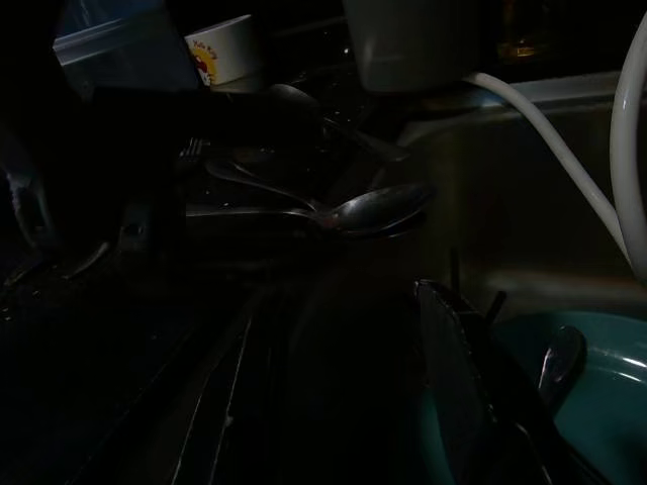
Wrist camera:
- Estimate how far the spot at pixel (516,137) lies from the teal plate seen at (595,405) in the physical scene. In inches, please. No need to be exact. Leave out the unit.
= 8
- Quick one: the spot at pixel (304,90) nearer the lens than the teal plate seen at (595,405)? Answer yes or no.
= no
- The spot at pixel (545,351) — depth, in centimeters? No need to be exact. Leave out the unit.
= 27
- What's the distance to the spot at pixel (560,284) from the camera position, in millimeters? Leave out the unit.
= 349
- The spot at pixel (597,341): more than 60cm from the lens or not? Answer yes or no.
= no
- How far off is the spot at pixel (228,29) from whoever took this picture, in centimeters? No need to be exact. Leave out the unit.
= 45
